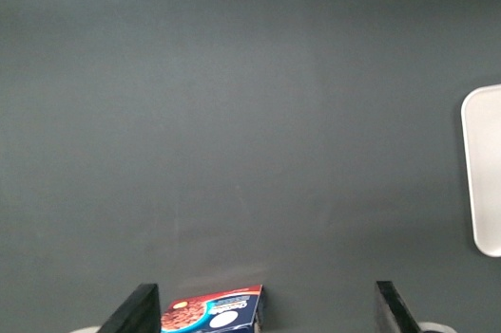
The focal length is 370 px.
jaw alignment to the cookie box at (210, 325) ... 80 mm left, 177 mm down
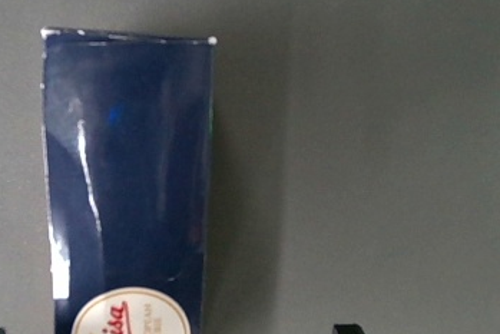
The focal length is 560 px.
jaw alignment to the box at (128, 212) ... 7 mm left, 41 mm up
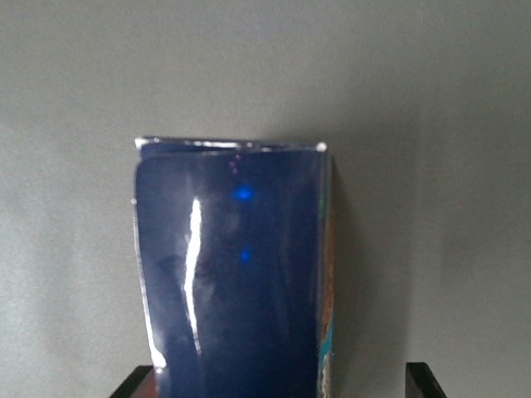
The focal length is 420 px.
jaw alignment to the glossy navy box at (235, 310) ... 4 mm left, 46 mm up
